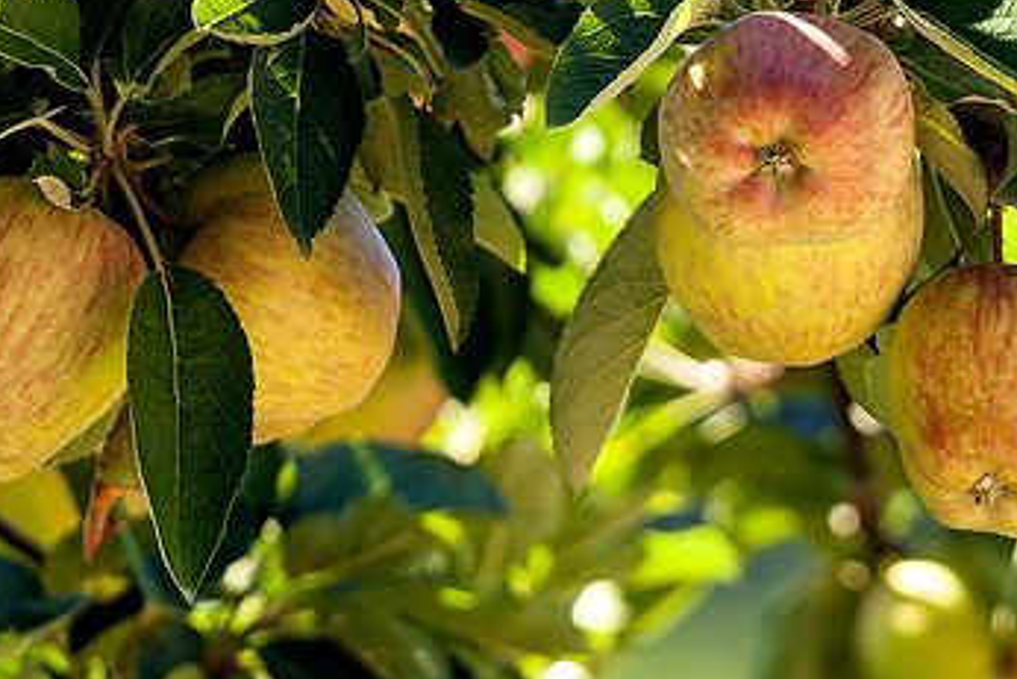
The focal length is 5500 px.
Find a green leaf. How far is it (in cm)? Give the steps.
Pixel: (189, 415)
Opposite edges: (183, 271), (195, 595)
Apparent size = √((195 − 183)² + (595 − 271)²) = 324 px
True size ≈ 9.0 cm
Depth = focal length × true size ÷ apparent size = 5500 × 9.0 ÷ 324 = 152.8 cm
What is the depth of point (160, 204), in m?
1.58
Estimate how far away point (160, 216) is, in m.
1.57
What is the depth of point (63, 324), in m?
1.52
